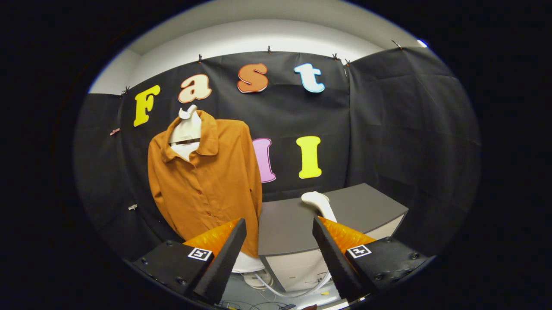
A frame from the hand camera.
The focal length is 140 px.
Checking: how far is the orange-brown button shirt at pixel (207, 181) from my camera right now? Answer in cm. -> 40.4 cm
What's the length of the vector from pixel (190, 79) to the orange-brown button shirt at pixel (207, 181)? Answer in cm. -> 83.0 cm
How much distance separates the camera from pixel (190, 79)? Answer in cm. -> 65.3 cm
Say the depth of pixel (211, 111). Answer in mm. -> 741 mm
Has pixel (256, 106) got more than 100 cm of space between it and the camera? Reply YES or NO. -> NO
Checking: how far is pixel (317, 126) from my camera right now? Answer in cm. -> 90.3 cm
